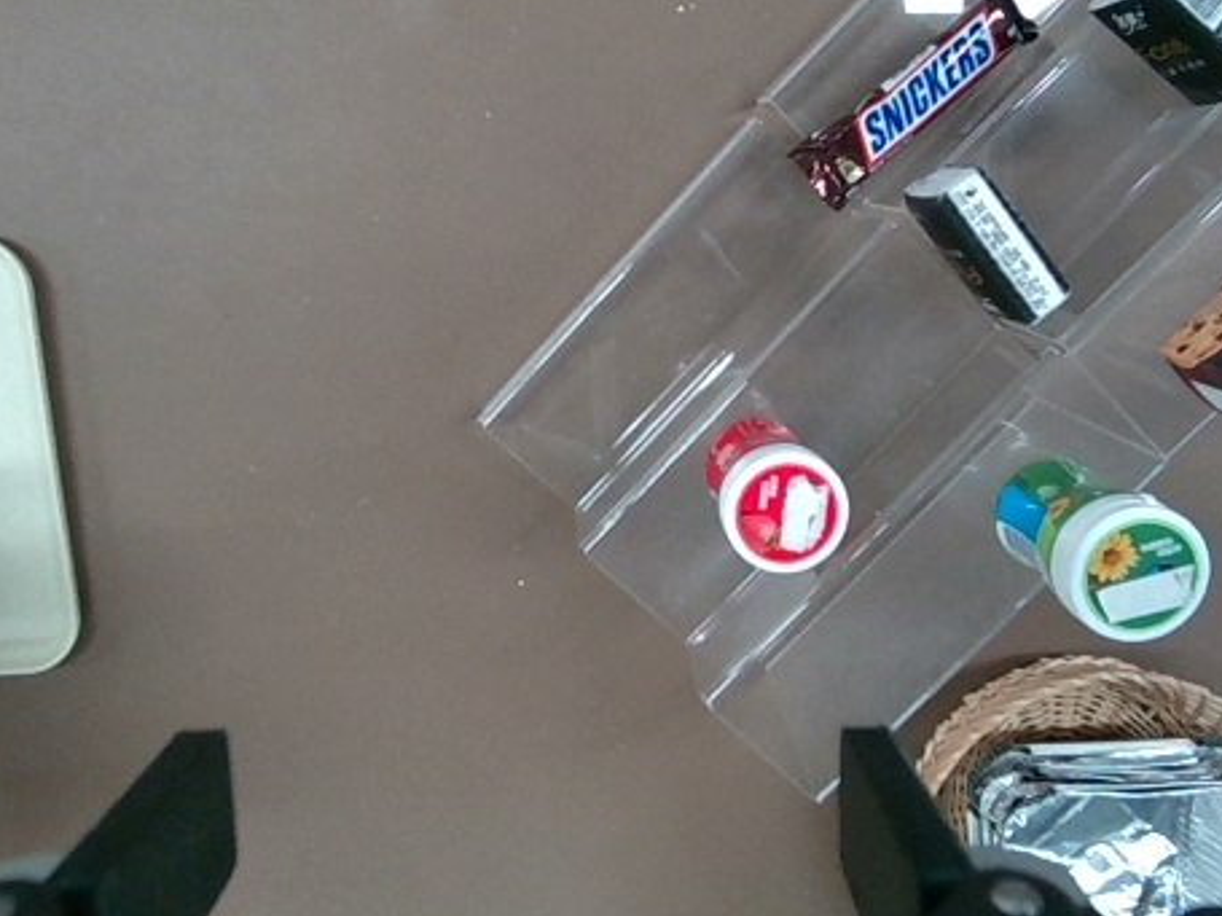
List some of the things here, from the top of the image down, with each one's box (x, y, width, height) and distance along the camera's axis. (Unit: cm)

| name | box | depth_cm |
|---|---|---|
| small black box | [905, 167, 164, 158] | 43.8 |
| white green lidded container | [706, 416, 145, 159] | 40.1 |
| white green lidded container | [996, 459, 215, 183] | 38.4 |

